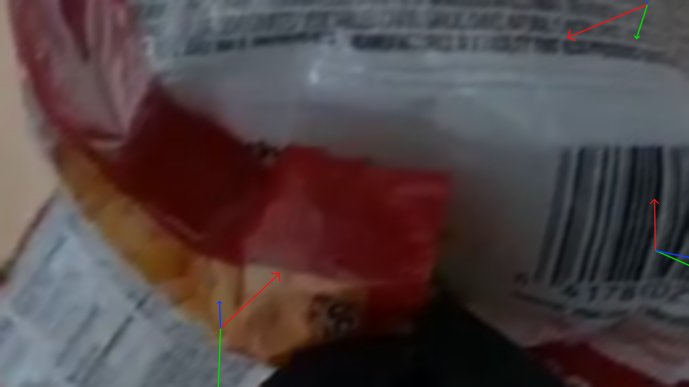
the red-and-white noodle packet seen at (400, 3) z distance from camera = 4 inches
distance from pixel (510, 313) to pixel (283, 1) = 2 inches
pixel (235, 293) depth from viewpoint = 4 inches
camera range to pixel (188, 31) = 4 inches
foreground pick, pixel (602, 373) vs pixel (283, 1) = pixel (283, 1)
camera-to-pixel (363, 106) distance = 3 inches
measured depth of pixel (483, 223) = 4 inches
